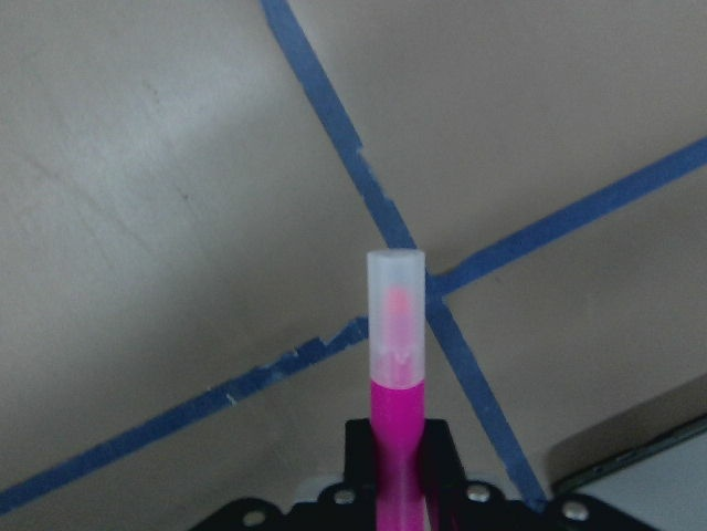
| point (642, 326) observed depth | 20.7 centimeters |
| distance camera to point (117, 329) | 20.8 centimeters |
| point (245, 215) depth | 19.8 centimeters |
